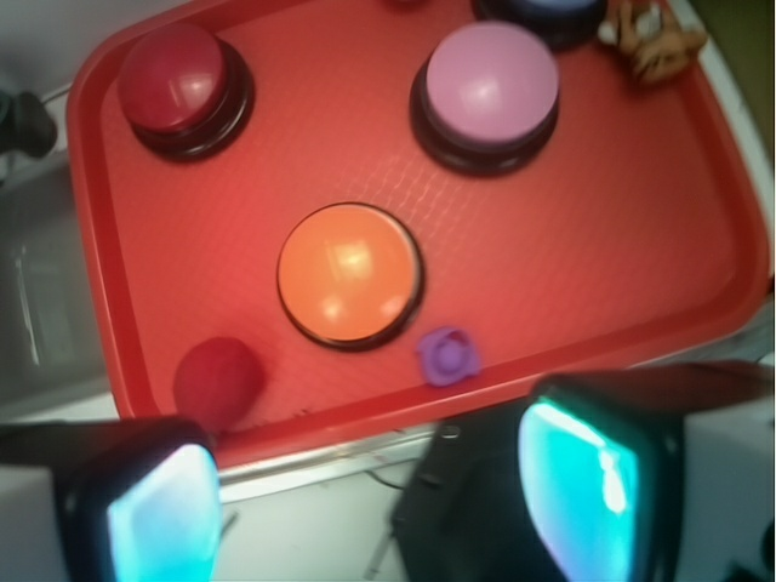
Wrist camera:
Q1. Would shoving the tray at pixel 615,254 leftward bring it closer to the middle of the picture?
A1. yes

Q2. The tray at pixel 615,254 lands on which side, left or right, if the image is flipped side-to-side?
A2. left

